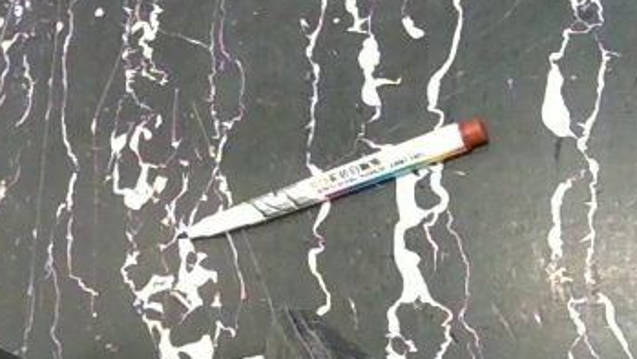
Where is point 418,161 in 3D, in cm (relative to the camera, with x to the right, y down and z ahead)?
(3.6, -0.6, 31.0)

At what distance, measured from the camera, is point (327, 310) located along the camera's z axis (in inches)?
12.52

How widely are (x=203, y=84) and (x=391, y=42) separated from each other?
88 mm

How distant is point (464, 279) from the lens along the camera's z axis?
0.986ft

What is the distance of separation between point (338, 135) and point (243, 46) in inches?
2.57

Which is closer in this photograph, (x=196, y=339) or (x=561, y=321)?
(x=561, y=321)

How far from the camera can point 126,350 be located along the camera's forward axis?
0.35m

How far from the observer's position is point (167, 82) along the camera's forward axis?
37.4 cm

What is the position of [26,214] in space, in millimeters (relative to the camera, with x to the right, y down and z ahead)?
(-151, 18, 393)

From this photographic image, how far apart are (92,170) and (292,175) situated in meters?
0.11

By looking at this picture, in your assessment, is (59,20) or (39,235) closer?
(39,235)

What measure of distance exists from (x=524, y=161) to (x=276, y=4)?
0.13 metres

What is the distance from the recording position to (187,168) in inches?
14.11

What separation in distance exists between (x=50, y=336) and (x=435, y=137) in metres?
0.20

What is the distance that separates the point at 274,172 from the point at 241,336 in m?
0.07

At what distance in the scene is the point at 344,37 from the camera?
342mm

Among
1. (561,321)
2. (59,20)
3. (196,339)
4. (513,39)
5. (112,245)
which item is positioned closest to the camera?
(561,321)

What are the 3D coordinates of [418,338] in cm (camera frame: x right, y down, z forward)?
(3.6, 5.9, 30.2)

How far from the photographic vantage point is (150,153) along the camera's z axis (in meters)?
0.37

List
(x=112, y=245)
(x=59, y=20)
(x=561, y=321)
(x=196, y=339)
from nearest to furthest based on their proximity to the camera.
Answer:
(x=561, y=321), (x=196, y=339), (x=112, y=245), (x=59, y=20)

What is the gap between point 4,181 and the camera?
0.40 meters

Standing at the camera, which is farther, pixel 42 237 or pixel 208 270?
pixel 42 237

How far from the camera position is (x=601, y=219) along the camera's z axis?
288 mm
